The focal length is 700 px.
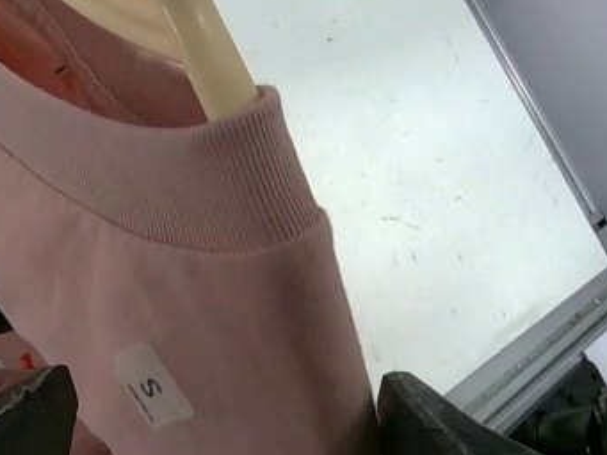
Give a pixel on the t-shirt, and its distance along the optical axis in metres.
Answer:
(226, 281), 0.124 metres

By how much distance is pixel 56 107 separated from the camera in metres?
0.130

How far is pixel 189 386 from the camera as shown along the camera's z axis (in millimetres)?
138

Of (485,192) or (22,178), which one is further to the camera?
(485,192)

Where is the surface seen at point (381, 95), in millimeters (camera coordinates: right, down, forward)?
(66, -112, 624)

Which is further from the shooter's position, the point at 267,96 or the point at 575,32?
the point at 575,32

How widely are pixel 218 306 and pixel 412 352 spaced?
0.437 metres

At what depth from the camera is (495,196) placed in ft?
2.153

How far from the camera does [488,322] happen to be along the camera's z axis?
1.963 feet

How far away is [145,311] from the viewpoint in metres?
0.136

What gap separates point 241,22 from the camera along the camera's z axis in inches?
22.38

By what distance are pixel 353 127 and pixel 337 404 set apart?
47.7 centimetres

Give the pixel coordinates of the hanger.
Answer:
[177,32]

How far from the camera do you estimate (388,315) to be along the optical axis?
54.5 cm

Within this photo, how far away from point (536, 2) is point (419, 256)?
1.111ft

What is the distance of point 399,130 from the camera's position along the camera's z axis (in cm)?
62.0

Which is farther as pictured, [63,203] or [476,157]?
[476,157]

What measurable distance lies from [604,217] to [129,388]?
2.369 feet

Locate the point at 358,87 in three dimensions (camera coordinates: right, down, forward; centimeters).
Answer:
(4.5, -11.6, 61.2)
